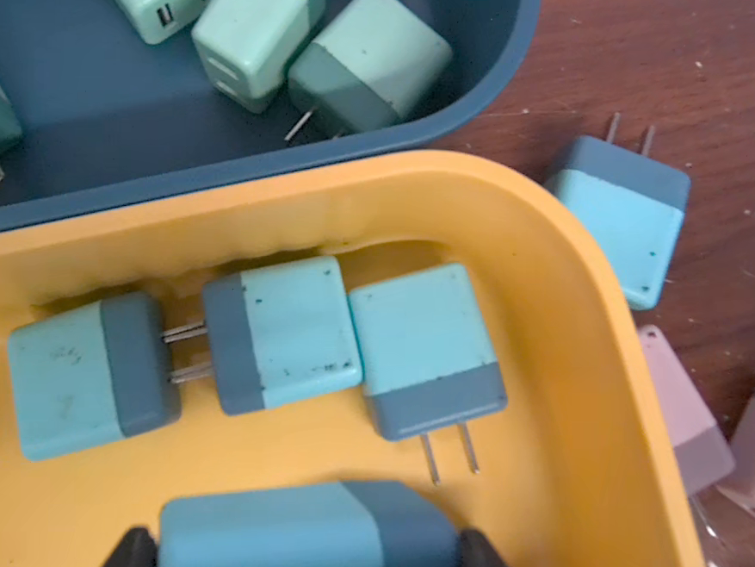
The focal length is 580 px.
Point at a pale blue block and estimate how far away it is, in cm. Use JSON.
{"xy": [58, 351], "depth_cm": 18.2}
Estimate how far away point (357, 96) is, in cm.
20.0
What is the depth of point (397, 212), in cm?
18.0
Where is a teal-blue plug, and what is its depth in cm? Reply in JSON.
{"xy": [620, 190], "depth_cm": 19.3}
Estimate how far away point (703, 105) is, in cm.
22.7
